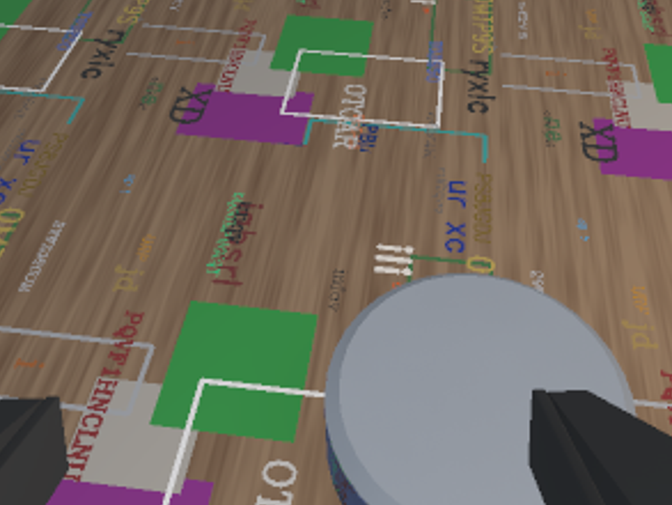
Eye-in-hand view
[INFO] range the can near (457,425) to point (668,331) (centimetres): 10.3
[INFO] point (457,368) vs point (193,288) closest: point (457,368)
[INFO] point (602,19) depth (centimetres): 36.6
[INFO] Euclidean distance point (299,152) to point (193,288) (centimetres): 7.9
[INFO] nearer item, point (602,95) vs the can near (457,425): can near (457,425)
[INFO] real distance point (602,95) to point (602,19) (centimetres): 6.5
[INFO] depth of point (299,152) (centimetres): 30.4
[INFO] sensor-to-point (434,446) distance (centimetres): 18.5
